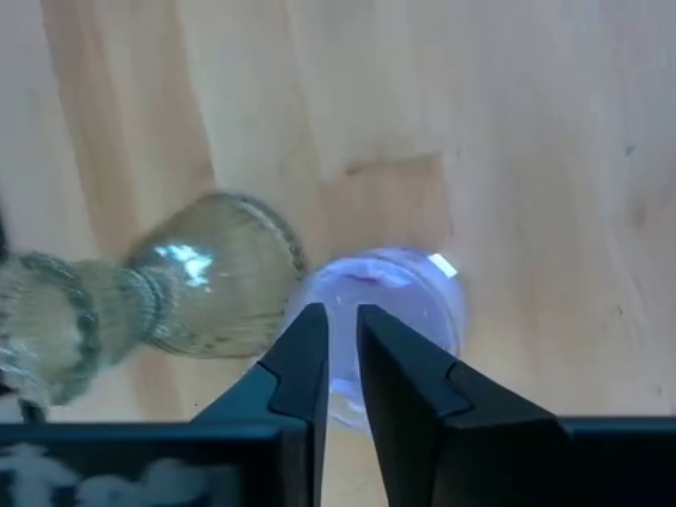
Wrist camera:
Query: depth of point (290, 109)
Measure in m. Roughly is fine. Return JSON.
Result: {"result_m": 0.18}
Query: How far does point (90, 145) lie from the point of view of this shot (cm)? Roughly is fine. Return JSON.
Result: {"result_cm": 21}
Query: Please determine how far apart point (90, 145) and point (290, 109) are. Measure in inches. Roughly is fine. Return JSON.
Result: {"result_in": 4}
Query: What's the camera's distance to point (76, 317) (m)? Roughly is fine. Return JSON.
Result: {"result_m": 0.10}
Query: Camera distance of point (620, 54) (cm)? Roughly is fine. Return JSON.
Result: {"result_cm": 14}
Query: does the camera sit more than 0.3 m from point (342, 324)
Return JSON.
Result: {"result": false}
